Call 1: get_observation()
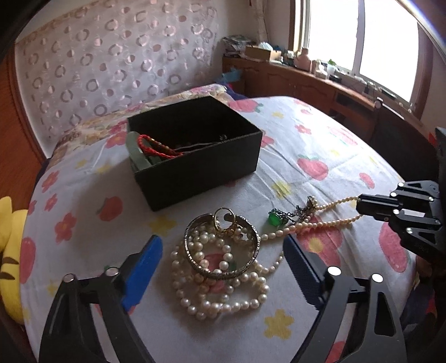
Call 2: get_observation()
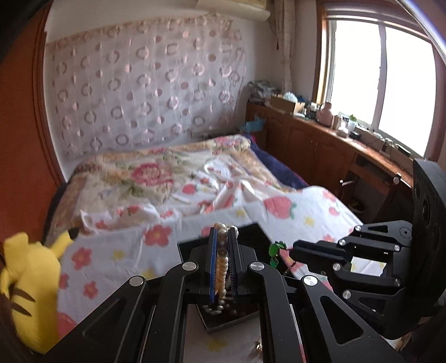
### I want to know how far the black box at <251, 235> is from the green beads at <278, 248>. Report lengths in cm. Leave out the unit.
11.1

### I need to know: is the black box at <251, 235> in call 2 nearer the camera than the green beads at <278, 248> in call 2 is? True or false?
False

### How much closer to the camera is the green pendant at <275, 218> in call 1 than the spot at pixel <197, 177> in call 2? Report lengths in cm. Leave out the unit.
79.8

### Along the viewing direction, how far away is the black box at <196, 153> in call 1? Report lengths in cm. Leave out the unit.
14.0

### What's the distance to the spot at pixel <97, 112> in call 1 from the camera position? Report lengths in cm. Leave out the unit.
139.4

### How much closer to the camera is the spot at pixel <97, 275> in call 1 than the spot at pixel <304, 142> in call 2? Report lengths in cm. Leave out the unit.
131.7

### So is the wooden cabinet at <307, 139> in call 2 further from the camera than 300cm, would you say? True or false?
False

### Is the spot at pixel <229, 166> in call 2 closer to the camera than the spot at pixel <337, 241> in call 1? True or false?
False

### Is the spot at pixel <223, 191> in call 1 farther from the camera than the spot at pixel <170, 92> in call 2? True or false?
False

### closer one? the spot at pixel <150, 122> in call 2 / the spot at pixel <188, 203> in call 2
spot at pixel <188, 203> in call 2

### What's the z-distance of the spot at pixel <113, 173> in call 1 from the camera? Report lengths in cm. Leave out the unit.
20.5

